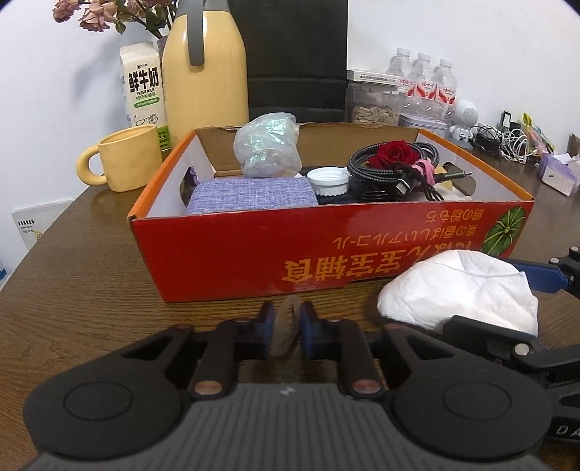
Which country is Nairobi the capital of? Nairobi is the capital of Kenya.
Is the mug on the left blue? No, the mug on the left is yellow.
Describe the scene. A dark wooden table holds an open red box filled with assorted items, including a coiled black cable. Household things such as a mug, a jug and bottles stand around and behind it. Blurry black gripper parts fill the foreground.
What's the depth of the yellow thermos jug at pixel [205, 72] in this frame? It's 318 millimetres away.
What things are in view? There is an open box of odds and ends, a mug, a jug, a carton, dried-looking flowers, plastic bottles, cables and a white plastic bag on a wooden table, with black gripper parts in front.
